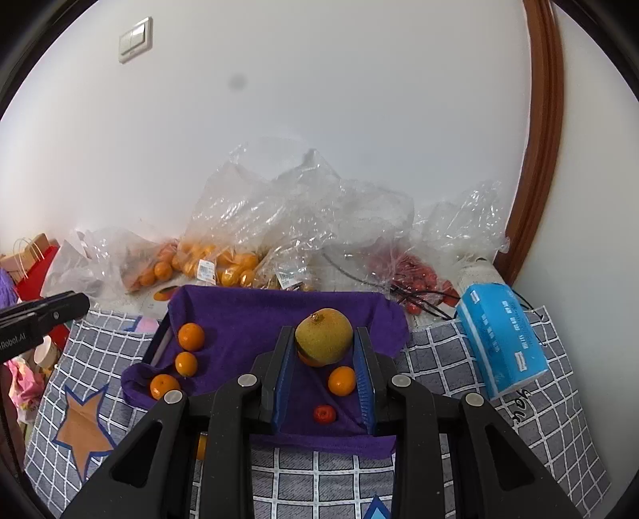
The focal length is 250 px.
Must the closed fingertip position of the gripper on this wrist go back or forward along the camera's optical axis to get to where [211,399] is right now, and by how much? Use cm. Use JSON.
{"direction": "back", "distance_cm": 6.1}

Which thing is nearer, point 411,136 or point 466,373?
point 466,373

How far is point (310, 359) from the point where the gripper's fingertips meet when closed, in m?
0.022

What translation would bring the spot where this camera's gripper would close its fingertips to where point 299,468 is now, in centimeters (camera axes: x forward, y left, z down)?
(6.7, 2.7, 16.9)

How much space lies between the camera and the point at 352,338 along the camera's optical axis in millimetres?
113

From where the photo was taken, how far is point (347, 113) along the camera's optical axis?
0.338 m

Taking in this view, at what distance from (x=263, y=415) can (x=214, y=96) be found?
0.452 m

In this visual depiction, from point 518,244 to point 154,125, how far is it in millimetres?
806

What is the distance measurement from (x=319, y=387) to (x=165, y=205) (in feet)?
1.523

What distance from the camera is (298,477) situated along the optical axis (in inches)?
7.43

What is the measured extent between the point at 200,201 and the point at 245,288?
16.6 centimetres

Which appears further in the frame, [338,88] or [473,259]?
[473,259]

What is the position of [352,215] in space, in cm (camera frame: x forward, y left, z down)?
(30.1, -3.6, -7.0)

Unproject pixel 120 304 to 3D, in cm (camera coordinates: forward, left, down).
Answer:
(37.2, 41.7, 6.6)

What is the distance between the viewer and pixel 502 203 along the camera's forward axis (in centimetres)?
41.5

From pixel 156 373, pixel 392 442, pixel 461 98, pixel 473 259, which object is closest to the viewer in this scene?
pixel 392 442

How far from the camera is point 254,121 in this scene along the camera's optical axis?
1.129 ft

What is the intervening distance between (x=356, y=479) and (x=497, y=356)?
21.1cm

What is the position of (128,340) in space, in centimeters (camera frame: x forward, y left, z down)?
(30.9, 33.3, 11.7)

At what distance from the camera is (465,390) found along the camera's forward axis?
0.241 m

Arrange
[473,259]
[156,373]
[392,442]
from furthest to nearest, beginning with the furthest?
[473,259], [156,373], [392,442]

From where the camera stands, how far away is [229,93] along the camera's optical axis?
309mm

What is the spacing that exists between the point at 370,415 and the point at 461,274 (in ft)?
1.379

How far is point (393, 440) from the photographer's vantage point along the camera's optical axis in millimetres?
191

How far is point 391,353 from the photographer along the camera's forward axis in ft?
0.888

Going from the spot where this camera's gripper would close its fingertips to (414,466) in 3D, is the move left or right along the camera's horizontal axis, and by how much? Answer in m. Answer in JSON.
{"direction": "right", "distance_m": 0.020}

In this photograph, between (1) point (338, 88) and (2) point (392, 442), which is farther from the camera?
(1) point (338, 88)
